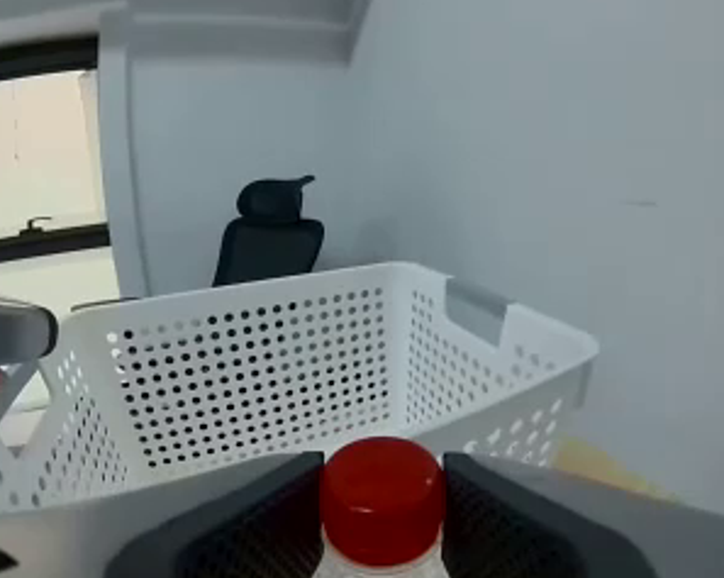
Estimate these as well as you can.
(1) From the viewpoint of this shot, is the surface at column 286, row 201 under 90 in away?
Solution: Yes
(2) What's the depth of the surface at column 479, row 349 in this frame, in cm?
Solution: Roughly 28.9 cm
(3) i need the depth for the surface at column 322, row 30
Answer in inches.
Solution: Roughly 54.8 in
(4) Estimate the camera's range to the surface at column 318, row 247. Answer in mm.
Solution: Roughly 1019 mm
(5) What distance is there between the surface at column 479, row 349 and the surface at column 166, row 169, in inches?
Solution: Roughly 57.1 in
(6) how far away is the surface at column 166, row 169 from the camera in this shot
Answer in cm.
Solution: Roughly 133.3 cm
